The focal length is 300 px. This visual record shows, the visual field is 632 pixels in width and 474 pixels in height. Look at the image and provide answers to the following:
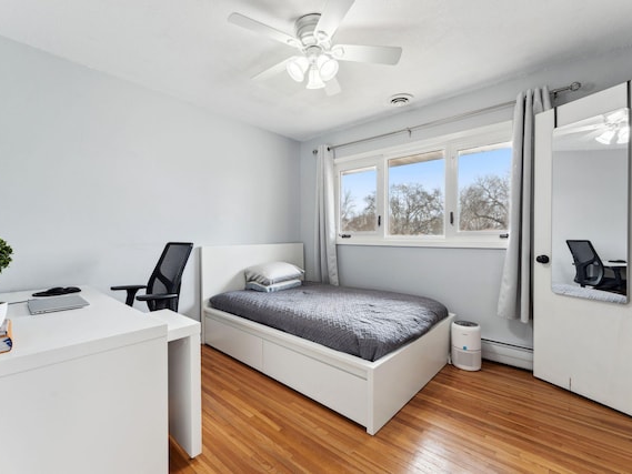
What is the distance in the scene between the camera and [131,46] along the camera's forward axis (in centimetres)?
202

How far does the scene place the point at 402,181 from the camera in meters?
3.34

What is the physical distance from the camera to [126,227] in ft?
8.19

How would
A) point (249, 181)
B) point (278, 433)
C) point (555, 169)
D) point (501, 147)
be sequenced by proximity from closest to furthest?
point (278, 433) < point (555, 169) < point (501, 147) < point (249, 181)

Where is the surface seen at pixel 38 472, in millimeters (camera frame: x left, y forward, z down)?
(916, 944, 776)

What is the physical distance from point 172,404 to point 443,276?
8.23 ft

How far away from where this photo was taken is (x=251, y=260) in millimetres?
3448

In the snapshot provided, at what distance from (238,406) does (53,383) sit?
1221mm

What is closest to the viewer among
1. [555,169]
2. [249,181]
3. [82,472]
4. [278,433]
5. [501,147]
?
[82,472]

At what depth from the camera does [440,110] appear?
2.97 metres

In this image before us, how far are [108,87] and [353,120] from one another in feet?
7.86

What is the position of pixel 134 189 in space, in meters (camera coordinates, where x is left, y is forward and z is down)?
(1.59, 2.55, -0.42)

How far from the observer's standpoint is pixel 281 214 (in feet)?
13.0

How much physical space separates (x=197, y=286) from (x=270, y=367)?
123 centimetres

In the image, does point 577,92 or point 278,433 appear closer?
point 278,433

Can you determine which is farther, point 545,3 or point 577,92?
point 577,92

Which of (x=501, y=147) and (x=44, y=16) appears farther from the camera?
(x=501, y=147)

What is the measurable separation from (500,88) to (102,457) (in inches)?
139

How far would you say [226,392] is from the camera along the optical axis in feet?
6.97

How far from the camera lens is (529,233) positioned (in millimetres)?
2439

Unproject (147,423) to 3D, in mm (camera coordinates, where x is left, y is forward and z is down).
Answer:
(690, 1187, 760)

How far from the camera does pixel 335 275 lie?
3.68 metres

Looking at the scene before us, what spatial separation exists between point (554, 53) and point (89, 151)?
357cm
